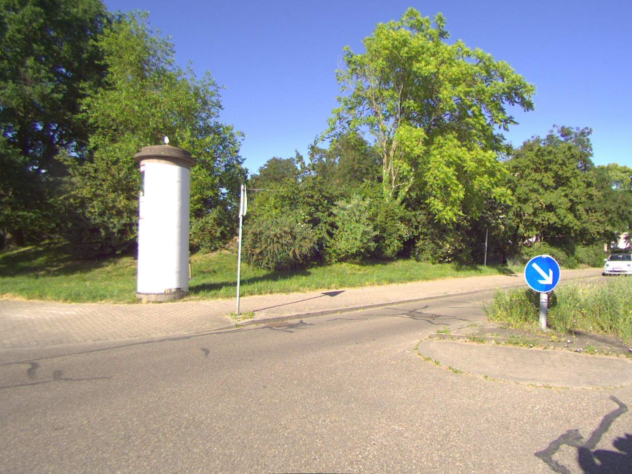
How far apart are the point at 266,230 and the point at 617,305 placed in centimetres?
1310

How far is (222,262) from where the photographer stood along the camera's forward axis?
18.0 metres

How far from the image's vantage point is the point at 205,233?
19.6 meters

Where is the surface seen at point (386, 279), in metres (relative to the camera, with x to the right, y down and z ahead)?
(2.99, 1.73, 16.46)

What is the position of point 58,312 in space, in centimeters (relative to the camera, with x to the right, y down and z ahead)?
(-587, 165, 884)

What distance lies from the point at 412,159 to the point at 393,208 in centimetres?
277

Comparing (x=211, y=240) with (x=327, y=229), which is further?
(x=327, y=229)

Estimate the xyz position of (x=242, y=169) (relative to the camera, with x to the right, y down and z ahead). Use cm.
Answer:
(-1459, -1285, 7708)

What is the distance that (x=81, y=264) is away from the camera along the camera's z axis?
18.9 m

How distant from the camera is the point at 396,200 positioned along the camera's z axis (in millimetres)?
22276

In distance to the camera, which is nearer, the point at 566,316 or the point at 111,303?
the point at 566,316

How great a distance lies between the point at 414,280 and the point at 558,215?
17490mm

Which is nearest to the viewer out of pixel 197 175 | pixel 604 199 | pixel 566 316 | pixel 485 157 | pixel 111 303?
pixel 566 316

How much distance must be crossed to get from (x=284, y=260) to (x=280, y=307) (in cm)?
798

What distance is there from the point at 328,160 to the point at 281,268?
4503cm

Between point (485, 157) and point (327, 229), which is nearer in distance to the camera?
point (485, 157)

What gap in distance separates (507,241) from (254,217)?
1124 inches

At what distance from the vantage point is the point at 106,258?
19375 mm

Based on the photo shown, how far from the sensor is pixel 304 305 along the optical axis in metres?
10.0

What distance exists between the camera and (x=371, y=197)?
73.0 feet

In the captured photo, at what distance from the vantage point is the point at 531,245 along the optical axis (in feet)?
99.5

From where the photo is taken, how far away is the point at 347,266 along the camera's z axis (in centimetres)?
1891

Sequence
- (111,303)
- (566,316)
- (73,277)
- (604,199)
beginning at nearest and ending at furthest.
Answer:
(566,316)
(111,303)
(73,277)
(604,199)
